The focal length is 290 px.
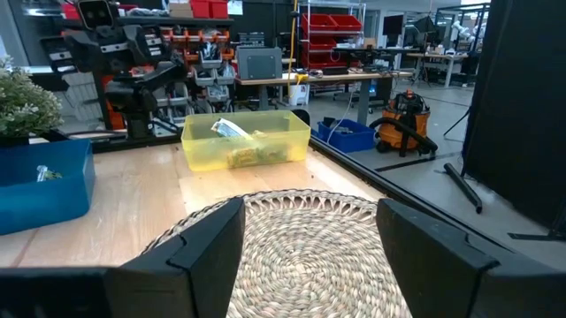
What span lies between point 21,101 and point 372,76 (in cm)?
269.6

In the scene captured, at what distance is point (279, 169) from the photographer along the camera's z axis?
55.3 centimetres

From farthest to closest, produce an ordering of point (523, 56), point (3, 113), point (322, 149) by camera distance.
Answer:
point (523, 56) → point (322, 149) → point (3, 113)

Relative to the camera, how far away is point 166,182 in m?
0.51

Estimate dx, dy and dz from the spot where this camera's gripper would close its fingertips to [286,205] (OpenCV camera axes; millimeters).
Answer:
(-7, 49, 313)

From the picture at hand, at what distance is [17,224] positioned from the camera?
0.37 metres

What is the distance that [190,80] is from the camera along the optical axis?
224.4 cm

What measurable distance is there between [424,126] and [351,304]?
289.6 cm

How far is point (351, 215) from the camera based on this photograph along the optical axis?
1.305 ft

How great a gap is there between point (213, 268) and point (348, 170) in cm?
49.8

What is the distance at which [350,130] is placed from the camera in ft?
10.20

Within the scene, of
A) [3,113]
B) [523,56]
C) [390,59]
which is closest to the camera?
[3,113]

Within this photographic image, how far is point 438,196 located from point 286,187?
1951 mm

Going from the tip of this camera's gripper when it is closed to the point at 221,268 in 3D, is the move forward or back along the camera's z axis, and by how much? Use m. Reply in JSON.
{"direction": "back", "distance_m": 0.032}

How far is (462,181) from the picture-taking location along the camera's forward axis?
220.5 centimetres

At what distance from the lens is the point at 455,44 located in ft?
16.95

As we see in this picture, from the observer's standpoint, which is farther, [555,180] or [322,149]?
[555,180]

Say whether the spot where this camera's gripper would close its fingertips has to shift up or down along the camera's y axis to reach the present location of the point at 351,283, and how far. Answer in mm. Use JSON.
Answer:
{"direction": "down", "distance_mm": 105}

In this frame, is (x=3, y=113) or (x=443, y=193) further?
(x=443, y=193)

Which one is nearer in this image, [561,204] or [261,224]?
[261,224]

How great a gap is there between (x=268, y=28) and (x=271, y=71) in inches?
93.85

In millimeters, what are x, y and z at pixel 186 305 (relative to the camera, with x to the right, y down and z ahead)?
(-20, 29, 57)

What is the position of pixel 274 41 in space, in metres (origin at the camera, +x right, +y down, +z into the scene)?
(-0.153, -1.869, 4.470)

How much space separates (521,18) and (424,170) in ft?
4.08

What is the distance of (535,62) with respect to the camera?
1669mm

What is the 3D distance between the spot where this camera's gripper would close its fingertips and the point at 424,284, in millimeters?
45

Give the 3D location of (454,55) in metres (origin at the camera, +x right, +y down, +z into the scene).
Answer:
(3.030, -1.871, 5.044)
